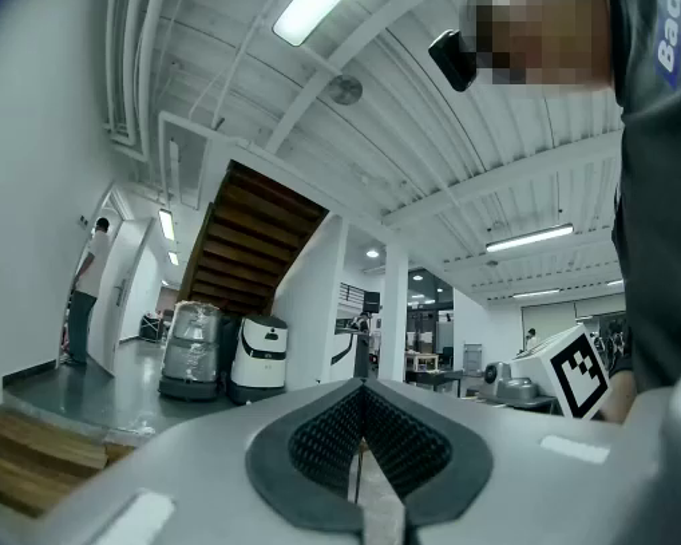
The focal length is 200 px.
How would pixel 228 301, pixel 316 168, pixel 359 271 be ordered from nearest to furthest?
1. pixel 316 168
2. pixel 228 301
3. pixel 359 271

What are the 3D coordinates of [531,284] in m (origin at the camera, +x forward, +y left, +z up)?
(2.824, -3.554, -0.184)

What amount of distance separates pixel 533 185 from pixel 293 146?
234.0cm

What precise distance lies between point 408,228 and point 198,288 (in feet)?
9.906

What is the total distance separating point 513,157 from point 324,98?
1.645 m

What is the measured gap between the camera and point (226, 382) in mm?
2024

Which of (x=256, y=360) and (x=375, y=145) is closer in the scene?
(x=375, y=145)

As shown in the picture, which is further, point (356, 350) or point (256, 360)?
point (356, 350)

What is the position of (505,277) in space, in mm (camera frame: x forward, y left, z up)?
(3068, -3058, -68)

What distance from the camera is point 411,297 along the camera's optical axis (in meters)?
4.395

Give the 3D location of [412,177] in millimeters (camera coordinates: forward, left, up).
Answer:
(1857, -710, 968)

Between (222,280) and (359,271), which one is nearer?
(222,280)

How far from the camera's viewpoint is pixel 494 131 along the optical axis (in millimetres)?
1139

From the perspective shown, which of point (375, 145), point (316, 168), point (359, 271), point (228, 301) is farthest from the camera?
point (359, 271)

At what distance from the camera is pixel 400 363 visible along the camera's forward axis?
226.7cm

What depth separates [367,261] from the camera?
13.766 ft

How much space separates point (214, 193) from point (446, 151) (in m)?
2.415

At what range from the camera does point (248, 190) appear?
2.043 metres

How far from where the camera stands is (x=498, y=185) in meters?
1.380

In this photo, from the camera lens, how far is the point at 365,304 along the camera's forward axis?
3.214m

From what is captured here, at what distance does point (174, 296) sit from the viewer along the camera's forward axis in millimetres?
4535

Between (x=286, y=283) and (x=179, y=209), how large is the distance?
75.05 inches

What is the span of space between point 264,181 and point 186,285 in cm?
187.2
